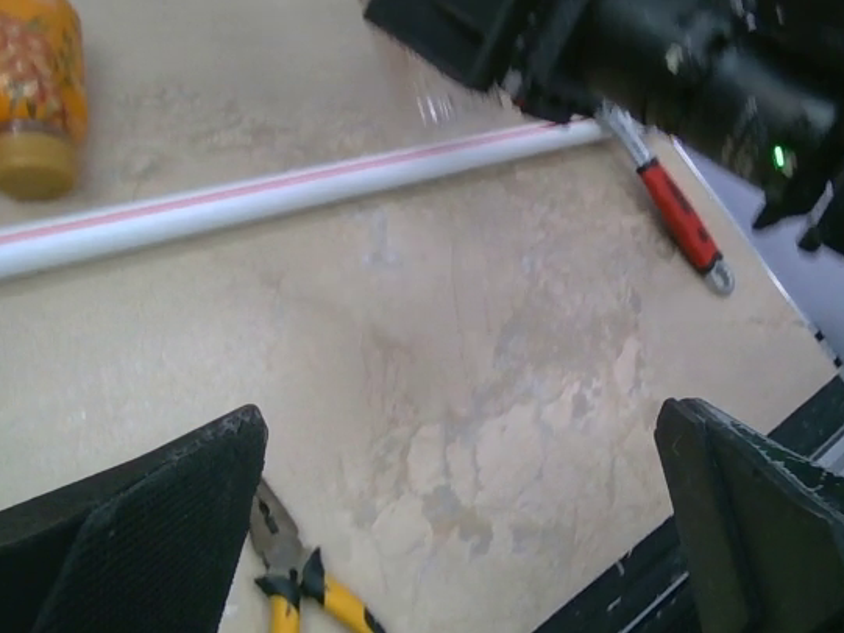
Which side of the gripper, right or left, faces away from the orange plastic bottle at (14, 24) in the camera image?

right

If this photo were printed and then turned round through a full circle, which side would the orange plastic bottle at (14, 24) be on, left or right?

left

